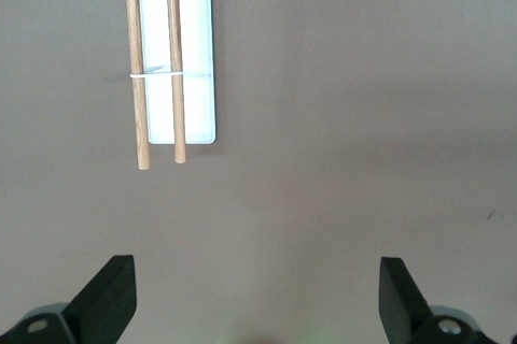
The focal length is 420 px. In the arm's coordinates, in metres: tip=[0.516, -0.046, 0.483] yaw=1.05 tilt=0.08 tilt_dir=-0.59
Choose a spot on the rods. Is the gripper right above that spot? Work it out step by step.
Rods: pixel (136, 68)
Where the gripper would land: (278, 113)
Offset right in the image ≈ -0.176 m
Offset up in the image ≈ 0.076 m
Image right, in the arm's axes = (cos(yaw), sin(yaw)) = (cos(1.05), sin(1.05)) = (0.498, 0.867)
Image up, in the arm's axes = (-sin(yaw), cos(yaw)) = (-0.867, 0.498)
Move = offset right * image right + offset up * image up = -0.176 * (0.498, 0.867) + 0.076 * (-0.867, 0.498) = (-0.154, -0.115) m
New position = tip + move = (0.516, -0.046) + (-0.154, -0.115) = (0.362, -0.161) m
Length of the move = sqrt((-0.154)^2 + (-0.115)^2) = 0.192 m
Lined up (within 0.02 m)? 0.192 >= 0.02, so no
